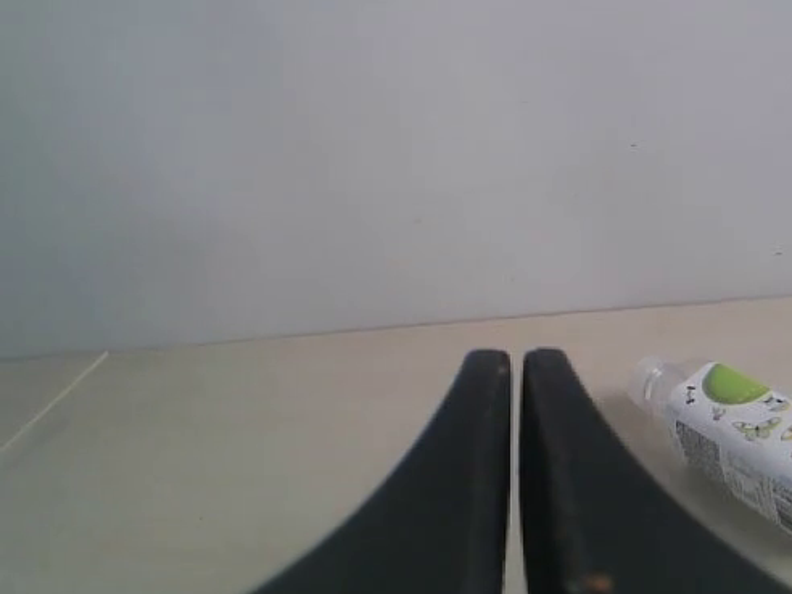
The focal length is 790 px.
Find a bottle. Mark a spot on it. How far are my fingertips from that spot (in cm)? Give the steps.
Where the fingertips would meet: pixel (508, 398), depth: about 12.0 cm
Bottle: pixel (757, 449), depth: about 47.4 cm
Forward = object depth - fingertip depth = 47.4 - 12.0 = 35.4 cm
Right of the fingertips: about 14.6 cm
Down from the fingertips: about 12.4 cm
Total distance = sqrt(forward^2 + right^2 + down^2) = sqrt(35.4^2 + 14.6^2 + 12.4^2) = 40.3 cm
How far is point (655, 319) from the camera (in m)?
0.712
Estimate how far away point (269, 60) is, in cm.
69.6
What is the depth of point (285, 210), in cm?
78.8
